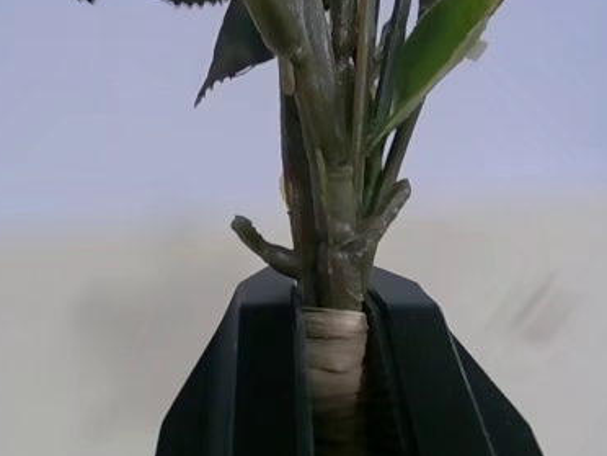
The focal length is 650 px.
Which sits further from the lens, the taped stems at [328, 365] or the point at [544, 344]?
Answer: the point at [544, 344]
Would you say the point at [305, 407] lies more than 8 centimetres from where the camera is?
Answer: no
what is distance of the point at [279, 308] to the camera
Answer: 7.7 centimetres
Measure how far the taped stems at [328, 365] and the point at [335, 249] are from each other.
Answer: 1.4 centimetres
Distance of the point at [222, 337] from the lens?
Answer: 7.3 centimetres
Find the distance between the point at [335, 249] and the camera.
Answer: 8.1 centimetres
